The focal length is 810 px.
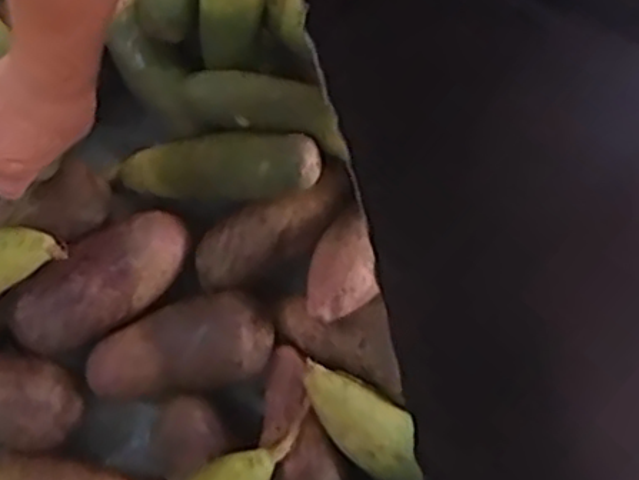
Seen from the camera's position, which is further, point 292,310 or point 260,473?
point 292,310

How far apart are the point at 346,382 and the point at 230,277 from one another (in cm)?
12.2

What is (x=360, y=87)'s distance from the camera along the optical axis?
383 millimetres

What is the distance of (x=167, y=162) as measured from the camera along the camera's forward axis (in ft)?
2.12

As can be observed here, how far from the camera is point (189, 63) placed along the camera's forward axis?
71.4 centimetres

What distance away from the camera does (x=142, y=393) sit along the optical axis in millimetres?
618

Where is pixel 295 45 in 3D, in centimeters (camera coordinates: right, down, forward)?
(-2.1, -16.4, 66.7)

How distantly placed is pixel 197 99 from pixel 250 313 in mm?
171

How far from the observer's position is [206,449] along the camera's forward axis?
0.62 meters

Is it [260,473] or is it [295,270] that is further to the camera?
[295,270]

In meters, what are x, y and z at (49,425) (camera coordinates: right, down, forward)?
(-0.198, 0.134, 0.618)

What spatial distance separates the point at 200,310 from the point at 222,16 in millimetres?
235

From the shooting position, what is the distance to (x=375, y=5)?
38.0cm

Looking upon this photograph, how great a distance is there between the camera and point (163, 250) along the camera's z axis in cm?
63.9

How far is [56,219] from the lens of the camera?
645 millimetres

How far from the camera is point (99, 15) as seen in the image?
436 mm

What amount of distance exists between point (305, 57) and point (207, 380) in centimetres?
27.2

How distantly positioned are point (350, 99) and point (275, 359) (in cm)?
30.3

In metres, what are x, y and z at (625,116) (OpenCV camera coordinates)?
(0.137, -0.056, 0.360)

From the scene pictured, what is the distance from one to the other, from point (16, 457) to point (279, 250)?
0.799ft
